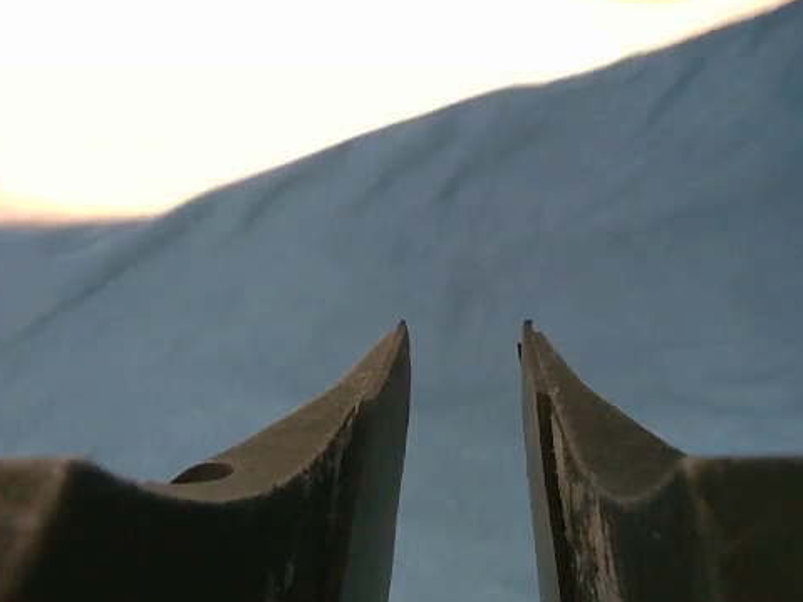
**what's the forward distance to the cloth located at (756, 223) from the fingertips along the approach axis
Use centimeters. A rough figure will do. Answer in JSON.**
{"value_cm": 7}

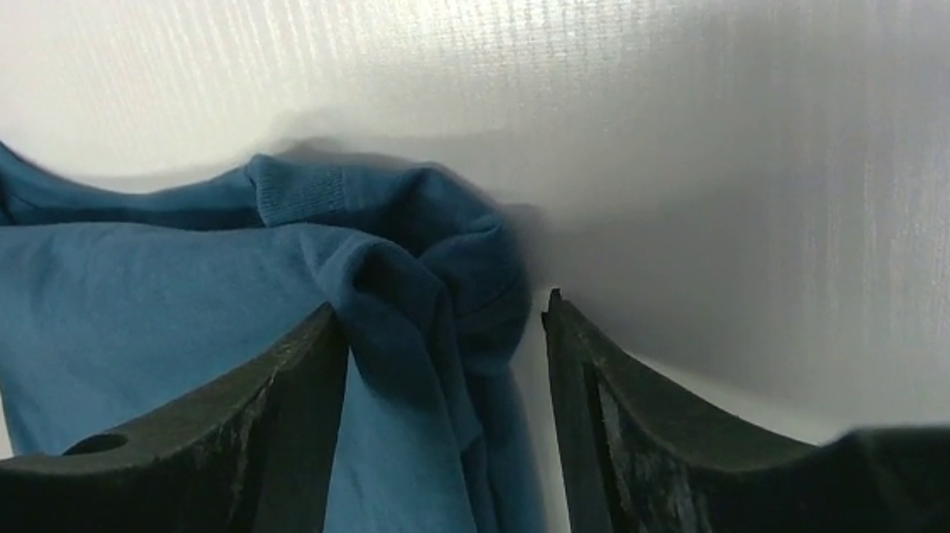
**what's the forward distance to the cloth located at (76, 285) from the fingertips along the approach axis
Use centimeters. A rough figure will do. Answer in JSON.**
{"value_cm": 5}

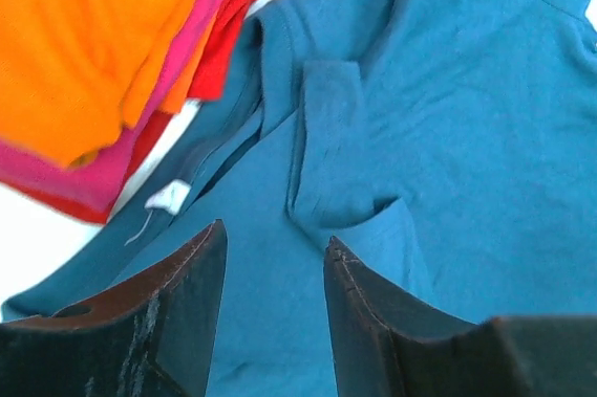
**what's the forward distance to the cloth located at (57, 52) from the fingertips along the approach axis
Use centimeters. A rough figure will do. Answer in JSON.**
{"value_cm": 4}

